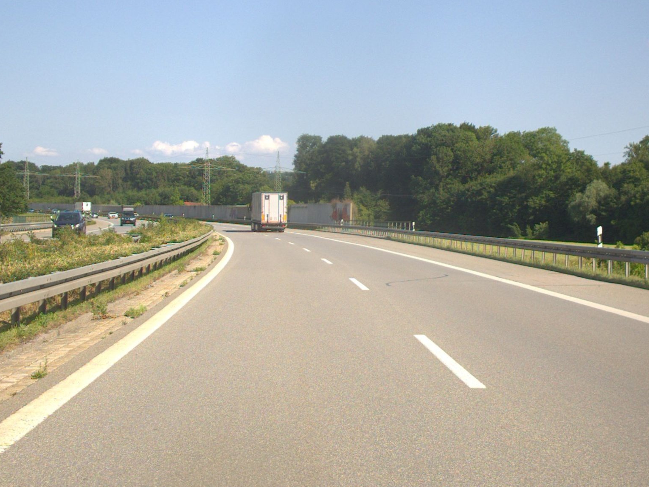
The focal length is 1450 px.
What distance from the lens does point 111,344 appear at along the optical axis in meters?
17.2

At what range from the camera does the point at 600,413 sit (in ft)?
36.7

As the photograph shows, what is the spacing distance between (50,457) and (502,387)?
504 centimetres

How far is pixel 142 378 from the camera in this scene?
13.8 m

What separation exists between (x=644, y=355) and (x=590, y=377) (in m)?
2.19

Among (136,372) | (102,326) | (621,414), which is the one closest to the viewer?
(621,414)

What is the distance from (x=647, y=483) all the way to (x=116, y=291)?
1831 cm

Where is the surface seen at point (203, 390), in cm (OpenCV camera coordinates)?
(-106, 127, 1273)

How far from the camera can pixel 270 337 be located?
18.1m

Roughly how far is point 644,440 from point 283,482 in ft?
9.55

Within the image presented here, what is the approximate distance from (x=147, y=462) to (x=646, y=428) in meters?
3.70

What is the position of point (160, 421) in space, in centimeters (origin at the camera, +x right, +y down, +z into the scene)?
(-122, 131, 1078)

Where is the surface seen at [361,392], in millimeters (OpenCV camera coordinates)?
(312, 1270, 12439)

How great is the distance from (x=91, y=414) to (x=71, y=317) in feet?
30.8

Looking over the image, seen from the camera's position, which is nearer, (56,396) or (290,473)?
(290,473)

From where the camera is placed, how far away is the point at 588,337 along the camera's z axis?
719 inches

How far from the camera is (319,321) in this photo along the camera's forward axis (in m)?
20.9

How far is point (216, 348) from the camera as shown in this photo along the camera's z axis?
16.7 m

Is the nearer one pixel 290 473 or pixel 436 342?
pixel 290 473

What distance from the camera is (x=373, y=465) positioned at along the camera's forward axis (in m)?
8.84

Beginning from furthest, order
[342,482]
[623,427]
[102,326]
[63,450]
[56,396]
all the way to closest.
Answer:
1. [102,326]
2. [56,396]
3. [623,427]
4. [63,450]
5. [342,482]

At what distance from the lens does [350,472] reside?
8578mm

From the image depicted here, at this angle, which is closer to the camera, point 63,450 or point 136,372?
point 63,450
